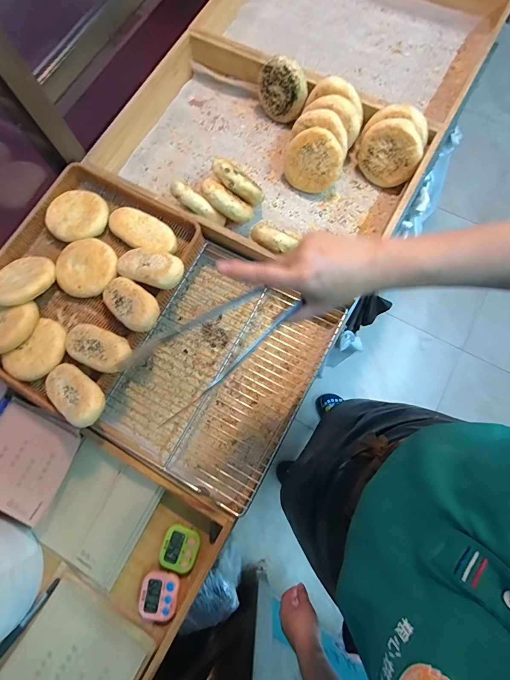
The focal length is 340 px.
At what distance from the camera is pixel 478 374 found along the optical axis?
4.666 feet

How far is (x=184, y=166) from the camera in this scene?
2.472 feet

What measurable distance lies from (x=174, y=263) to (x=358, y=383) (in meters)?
1.031

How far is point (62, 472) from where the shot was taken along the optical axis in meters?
0.567

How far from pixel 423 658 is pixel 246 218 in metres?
0.619

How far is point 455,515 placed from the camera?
0.782 feet

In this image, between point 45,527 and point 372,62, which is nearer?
point 45,527

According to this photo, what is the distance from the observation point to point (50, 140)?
0.595 meters

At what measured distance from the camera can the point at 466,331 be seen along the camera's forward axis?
160.4 cm

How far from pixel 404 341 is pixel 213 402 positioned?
1105mm

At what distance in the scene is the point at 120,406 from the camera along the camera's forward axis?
595 mm

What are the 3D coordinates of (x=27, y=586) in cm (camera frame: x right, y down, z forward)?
(-35.1, 38.1, 51.8)

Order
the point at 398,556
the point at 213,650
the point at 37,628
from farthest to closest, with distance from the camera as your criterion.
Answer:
the point at 213,650, the point at 37,628, the point at 398,556

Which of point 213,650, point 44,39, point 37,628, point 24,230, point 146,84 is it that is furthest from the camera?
point 213,650

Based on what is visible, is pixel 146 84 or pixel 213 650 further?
pixel 213 650

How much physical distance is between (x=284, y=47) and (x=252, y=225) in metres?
0.522

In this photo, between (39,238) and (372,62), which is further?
(372,62)

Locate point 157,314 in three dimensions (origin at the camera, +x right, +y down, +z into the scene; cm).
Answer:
(-15.6, -4.0, 53.4)

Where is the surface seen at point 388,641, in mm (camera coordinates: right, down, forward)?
(86, 194, 216)

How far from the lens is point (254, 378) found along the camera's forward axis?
24.37 inches

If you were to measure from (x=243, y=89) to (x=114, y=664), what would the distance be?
1.141 m

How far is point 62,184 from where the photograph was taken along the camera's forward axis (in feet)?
2.152

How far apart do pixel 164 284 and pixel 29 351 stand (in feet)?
0.854
